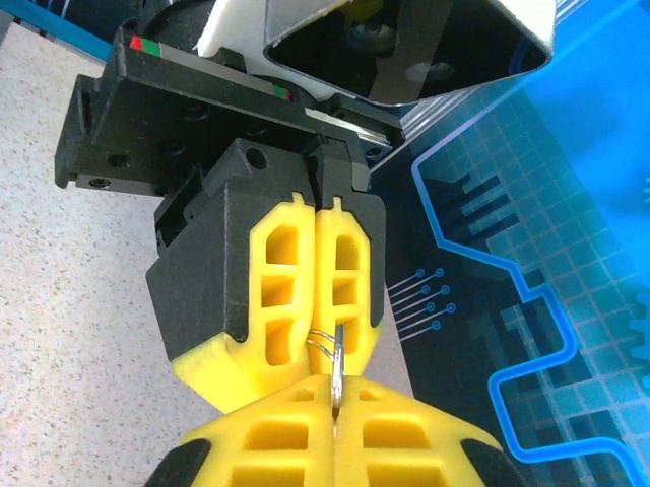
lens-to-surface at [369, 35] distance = 7.1 cm
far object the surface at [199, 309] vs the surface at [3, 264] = the surface at [3, 264]
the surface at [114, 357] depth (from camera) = 41.9 cm
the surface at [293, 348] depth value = 10.0 cm
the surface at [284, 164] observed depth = 10.5 cm
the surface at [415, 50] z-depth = 7.6 cm
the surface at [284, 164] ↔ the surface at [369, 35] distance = 4.2 cm
